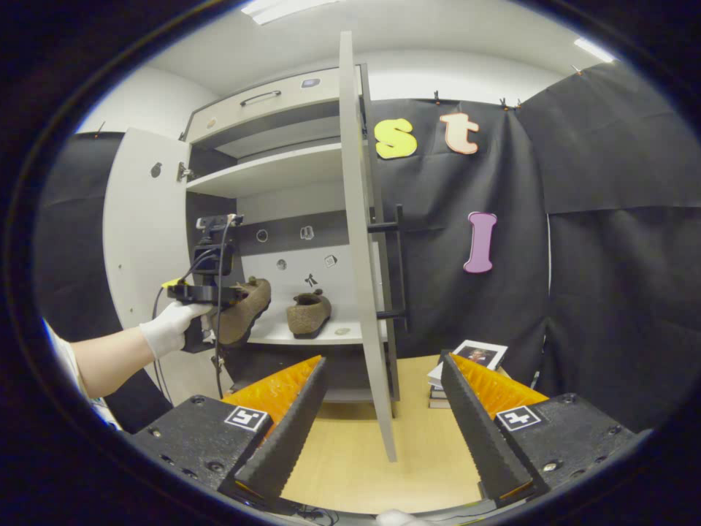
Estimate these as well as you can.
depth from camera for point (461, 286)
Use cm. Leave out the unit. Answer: 93.0
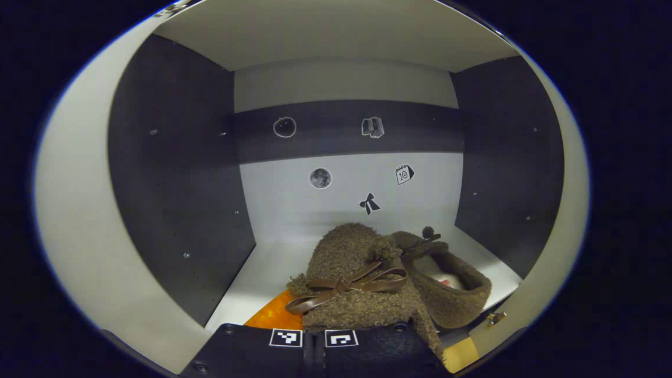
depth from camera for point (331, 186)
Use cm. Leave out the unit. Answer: 35.8
